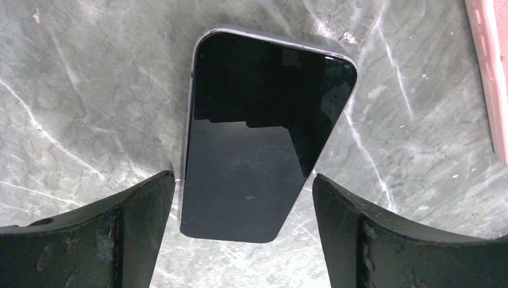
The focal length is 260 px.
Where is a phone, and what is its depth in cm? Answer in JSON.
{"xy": [272, 82], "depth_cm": 11.1}
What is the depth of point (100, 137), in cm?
13.5
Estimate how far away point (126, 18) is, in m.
0.101
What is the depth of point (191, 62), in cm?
11.4
